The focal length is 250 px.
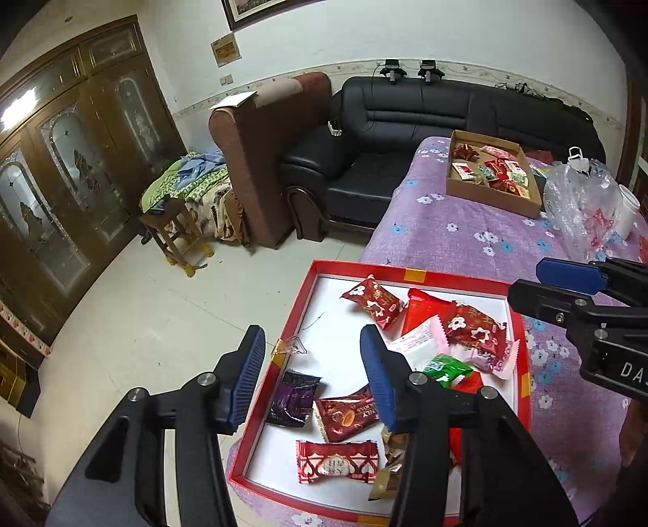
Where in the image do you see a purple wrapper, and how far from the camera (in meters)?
(294,393), 0.204 meters

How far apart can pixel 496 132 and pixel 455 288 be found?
4.396 ft

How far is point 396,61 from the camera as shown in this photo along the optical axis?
110.5 cm

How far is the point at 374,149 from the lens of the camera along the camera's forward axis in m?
1.370

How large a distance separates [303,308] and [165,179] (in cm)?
225.1

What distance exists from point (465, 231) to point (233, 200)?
4.247 ft

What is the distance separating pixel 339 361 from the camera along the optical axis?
23.8 cm

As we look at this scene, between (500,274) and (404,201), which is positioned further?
(404,201)

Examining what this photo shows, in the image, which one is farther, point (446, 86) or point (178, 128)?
point (178, 128)

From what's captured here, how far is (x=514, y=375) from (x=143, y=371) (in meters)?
1.627

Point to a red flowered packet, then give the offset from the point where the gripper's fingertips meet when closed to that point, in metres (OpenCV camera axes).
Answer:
(375, 302), offset (0.063, 0.002, 0.113)

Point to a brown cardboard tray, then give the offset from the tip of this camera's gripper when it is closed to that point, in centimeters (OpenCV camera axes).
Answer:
[492,203], offset (33.2, -15.0, 23.0)

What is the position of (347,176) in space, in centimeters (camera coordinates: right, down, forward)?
(18.4, -46.5, 122.9)

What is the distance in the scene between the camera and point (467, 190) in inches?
14.86

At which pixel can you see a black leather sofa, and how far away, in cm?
[405,134], 122.5 cm

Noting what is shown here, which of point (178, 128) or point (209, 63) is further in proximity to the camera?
point (178, 128)

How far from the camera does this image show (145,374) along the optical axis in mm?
1120

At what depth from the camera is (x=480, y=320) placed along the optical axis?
0.675 ft

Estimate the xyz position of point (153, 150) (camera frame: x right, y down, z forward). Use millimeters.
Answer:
(-1880, -1370, 2303)

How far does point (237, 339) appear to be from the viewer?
47.35 inches

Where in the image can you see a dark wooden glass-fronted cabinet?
(69, 162)

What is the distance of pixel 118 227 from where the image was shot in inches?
85.06
